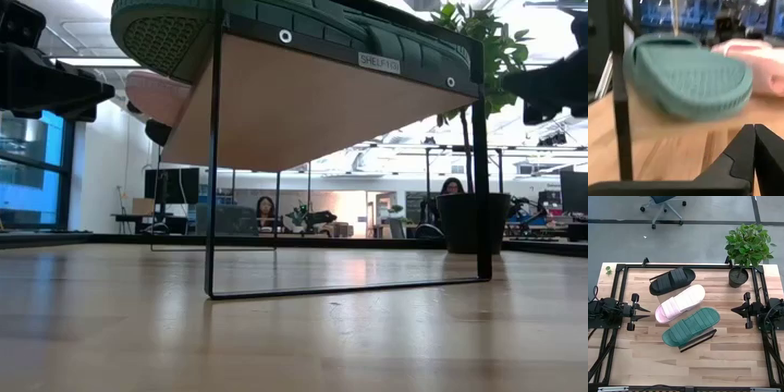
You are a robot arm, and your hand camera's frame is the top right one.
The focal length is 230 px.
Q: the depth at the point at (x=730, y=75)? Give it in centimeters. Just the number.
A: 20.0
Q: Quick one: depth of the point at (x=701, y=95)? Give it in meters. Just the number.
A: 0.179
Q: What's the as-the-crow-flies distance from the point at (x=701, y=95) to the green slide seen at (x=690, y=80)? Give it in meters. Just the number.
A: 0.020
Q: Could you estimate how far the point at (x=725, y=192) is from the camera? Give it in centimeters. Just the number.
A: 3.5
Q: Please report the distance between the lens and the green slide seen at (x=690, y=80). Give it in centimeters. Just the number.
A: 19.1
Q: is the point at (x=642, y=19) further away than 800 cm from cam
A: no
